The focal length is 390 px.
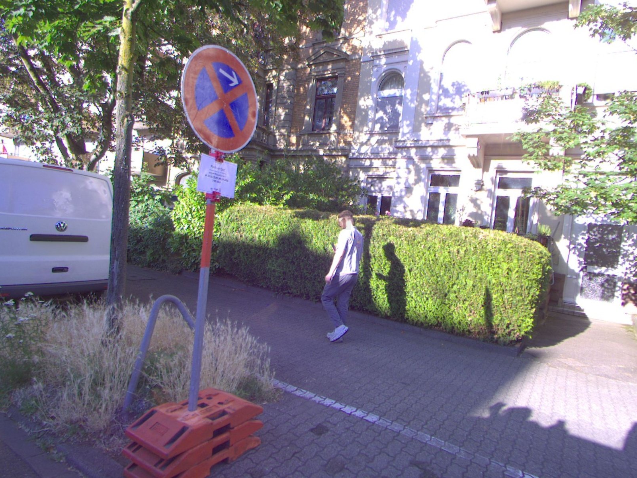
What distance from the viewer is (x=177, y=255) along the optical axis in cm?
1085

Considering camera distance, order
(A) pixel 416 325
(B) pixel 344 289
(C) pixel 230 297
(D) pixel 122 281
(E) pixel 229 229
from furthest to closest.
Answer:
(E) pixel 229 229
(C) pixel 230 297
(A) pixel 416 325
(B) pixel 344 289
(D) pixel 122 281

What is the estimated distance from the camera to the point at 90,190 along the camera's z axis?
18.5 feet

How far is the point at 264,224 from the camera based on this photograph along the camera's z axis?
7960mm

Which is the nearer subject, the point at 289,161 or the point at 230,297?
the point at 230,297

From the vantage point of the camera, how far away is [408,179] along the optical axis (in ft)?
42.8

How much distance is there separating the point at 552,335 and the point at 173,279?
834cm

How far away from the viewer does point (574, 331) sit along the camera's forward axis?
7980 mm

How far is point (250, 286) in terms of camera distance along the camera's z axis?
339 inches

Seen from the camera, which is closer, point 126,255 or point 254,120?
point 254,120

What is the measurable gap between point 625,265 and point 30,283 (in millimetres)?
12352

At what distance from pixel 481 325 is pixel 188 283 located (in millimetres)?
6387

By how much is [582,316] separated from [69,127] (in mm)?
14132

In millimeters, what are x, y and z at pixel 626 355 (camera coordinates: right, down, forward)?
(5196, 1894, 6256)

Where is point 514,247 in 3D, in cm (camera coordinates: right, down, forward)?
(282, 12, 549)

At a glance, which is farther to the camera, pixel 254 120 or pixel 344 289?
pixel 344 289

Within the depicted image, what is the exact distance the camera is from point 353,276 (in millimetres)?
5280

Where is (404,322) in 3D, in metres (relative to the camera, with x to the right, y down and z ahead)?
(1.48, 1.37, 6.64)

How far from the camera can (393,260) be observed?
6336 millimetres

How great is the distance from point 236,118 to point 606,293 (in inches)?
440

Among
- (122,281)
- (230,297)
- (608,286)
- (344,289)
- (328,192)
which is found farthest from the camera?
(328,192)

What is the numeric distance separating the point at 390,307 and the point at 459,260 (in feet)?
4.72

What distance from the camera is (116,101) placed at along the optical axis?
3865 mm
